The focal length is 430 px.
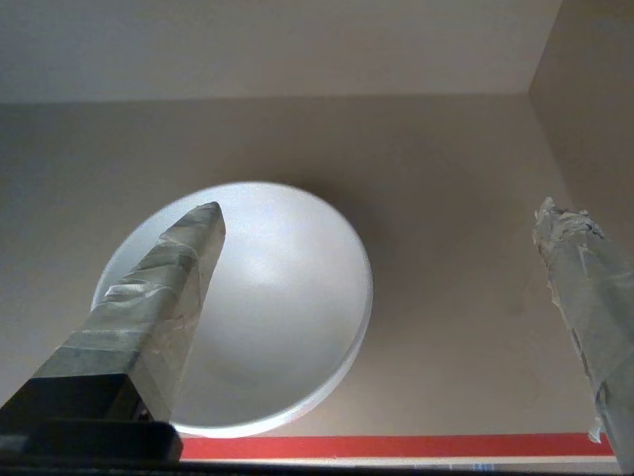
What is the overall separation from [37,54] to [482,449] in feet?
1.309

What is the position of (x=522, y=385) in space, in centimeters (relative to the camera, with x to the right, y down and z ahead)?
(10.3, 7.4, 20.9)

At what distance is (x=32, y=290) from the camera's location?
26.7 centimetres

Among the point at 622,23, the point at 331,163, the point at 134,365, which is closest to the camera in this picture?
the point at 134,365

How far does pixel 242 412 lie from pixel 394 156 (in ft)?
0.666

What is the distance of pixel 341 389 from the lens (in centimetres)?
21.6

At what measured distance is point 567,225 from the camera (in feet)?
0.332

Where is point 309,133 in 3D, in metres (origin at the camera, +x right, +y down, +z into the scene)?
(-0.006, -0.079, 0.329)

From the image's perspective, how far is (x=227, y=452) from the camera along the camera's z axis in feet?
0.686

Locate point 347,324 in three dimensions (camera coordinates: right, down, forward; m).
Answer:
(0.014, 0.039, 0.195)

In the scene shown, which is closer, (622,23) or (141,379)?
(141,379)

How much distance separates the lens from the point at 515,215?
0.272 meters

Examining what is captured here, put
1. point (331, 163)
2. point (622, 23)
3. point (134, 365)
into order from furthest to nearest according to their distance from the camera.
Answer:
point (331, 163) > point (622, 23) > point (134, 365)

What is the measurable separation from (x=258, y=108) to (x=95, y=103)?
0.138 m

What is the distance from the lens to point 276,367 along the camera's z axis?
20.7cm

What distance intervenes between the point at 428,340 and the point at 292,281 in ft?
0.262

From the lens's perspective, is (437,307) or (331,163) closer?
(437,307)

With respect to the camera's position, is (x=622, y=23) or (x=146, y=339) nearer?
(x=146, y=339)

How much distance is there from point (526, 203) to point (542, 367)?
4.44 inches

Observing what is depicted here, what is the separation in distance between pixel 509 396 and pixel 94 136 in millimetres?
338

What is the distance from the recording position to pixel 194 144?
330 mm

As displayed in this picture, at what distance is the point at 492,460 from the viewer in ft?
0.627

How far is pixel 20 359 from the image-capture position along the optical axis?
0.795ft
